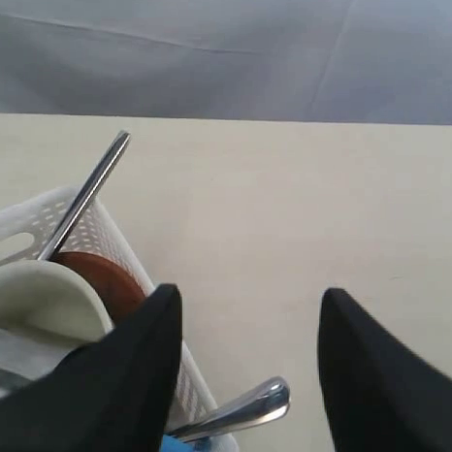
Which way is the brown plate located at 105,276, left or right of the gripper jaws?
Answer: Left.
What depth would a depth sensor at the camera report for the steel handle located at 241,408?
Answer: 222 millimeters.
the move, not forward, that aims the claw at the steel handle located at 241,408?
Answer: 0 millimeters to the left, 95 millimeters down.
How much approach distance remains between the fingertips and the brown plate located at 105,276?
Answer: 175 millimeters.
